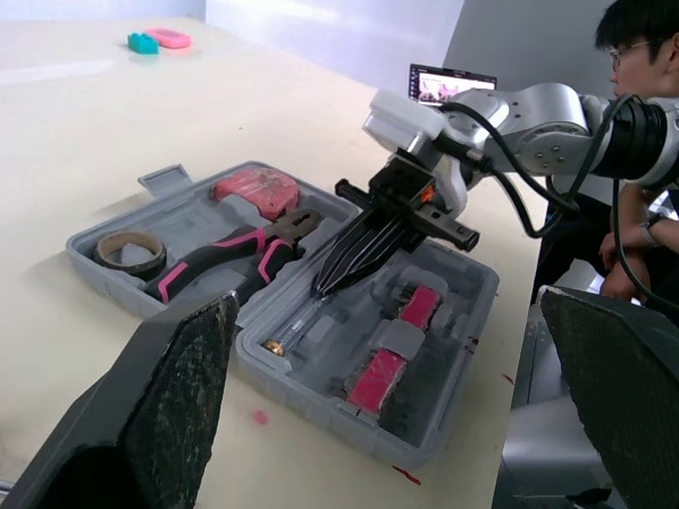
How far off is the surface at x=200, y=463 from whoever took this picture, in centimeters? 7.8
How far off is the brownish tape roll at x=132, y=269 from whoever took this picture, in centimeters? 25.7
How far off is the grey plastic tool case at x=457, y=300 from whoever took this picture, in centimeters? 31.6
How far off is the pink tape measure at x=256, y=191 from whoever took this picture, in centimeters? 35.6
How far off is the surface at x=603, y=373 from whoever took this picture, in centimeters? 7.8
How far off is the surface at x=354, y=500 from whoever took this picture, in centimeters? 19.1
